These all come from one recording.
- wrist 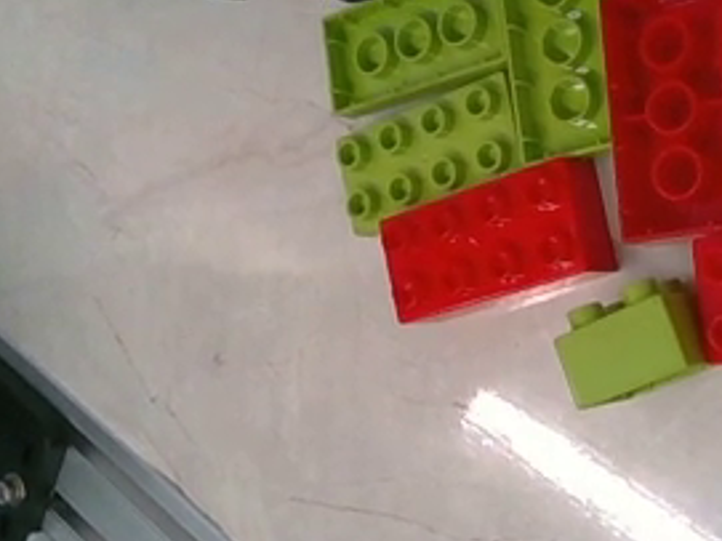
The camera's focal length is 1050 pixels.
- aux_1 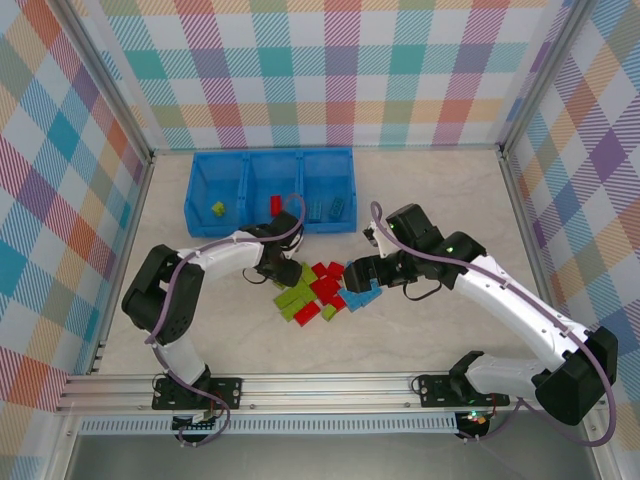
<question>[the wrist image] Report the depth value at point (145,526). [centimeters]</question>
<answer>40.5</answer>
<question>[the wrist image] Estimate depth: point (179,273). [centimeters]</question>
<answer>39.4</answer>
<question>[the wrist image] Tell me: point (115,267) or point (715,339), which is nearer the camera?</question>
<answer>point (715,339)</answer>
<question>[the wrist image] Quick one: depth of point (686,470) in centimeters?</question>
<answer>26.9</answer>
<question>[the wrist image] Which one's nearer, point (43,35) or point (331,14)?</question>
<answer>point (331,14)</answer>
